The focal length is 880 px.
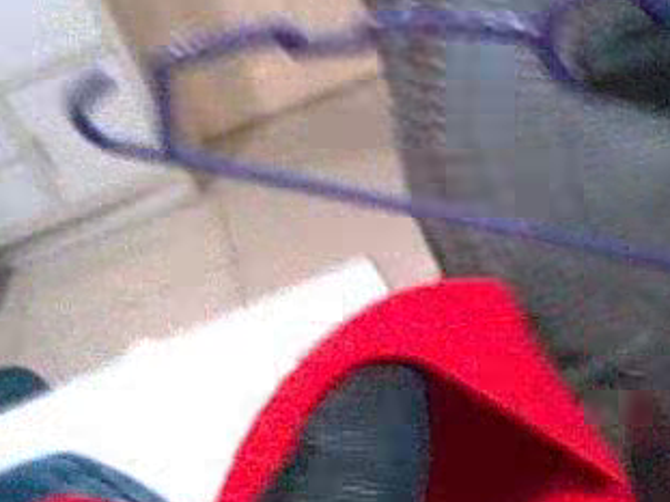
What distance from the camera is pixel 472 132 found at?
54.2cm

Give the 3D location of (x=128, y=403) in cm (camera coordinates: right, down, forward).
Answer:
(-10.8, 8.2, 47.4)

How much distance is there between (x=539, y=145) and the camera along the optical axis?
53.4 centimetres

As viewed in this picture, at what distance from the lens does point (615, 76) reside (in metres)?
0.27

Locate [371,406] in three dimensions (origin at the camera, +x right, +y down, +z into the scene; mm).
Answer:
(3, 14, 79)

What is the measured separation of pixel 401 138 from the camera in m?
0.58

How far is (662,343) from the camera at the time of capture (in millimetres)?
614

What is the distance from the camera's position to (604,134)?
52.9cm

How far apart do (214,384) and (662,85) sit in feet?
0.92

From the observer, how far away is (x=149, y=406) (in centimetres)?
46.1

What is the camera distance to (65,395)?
53.1 centimetres

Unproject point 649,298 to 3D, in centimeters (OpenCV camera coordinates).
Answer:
(21.8, 3.3, 58.4)

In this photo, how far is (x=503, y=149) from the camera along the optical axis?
539mm
